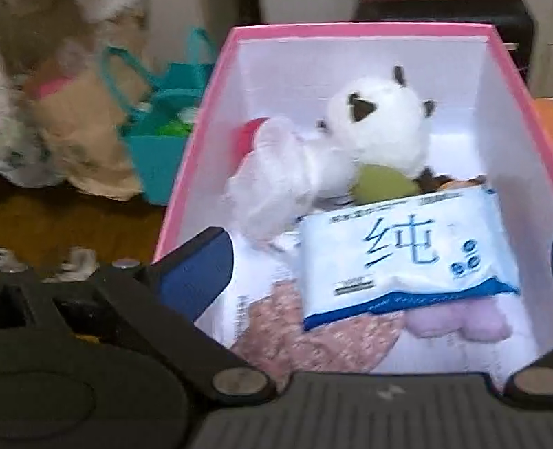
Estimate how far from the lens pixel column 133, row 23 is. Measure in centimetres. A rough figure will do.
112 centimetres

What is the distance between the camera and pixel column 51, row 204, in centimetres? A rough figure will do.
138 centimetres

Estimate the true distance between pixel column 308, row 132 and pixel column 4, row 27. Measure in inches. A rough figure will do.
45 inches

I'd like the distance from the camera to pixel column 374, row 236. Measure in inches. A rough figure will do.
11 inches

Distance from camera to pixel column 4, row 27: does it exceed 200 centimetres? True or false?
false

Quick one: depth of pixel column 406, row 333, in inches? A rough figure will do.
12 inches

